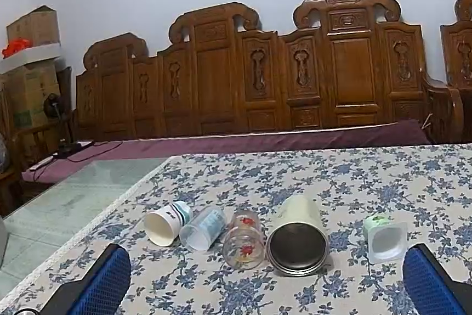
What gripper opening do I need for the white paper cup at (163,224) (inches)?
2.4in

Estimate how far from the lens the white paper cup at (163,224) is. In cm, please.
59.0cm

